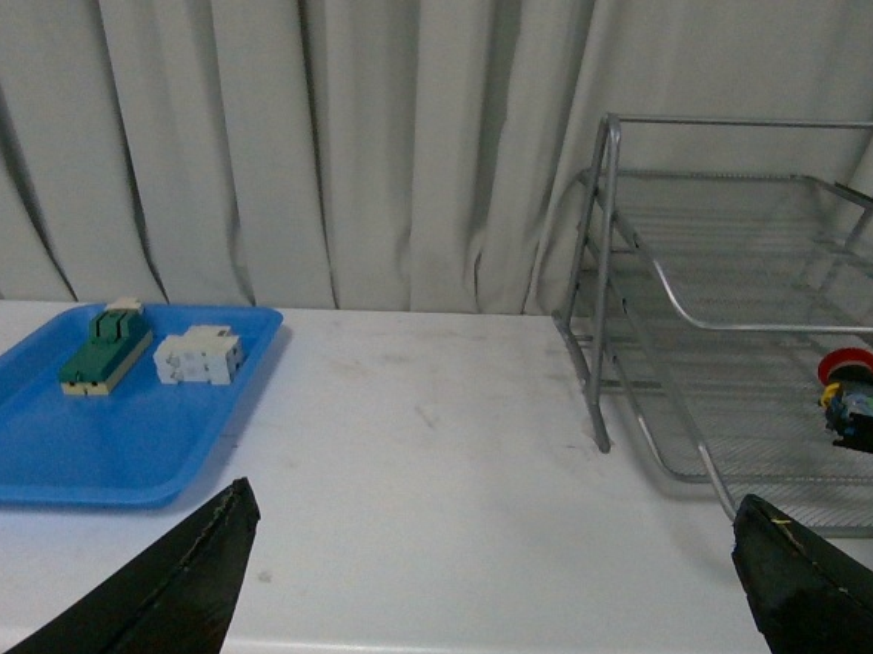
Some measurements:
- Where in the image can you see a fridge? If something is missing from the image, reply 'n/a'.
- n/a
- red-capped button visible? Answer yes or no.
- yes
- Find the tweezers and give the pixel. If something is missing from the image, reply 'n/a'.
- n/a
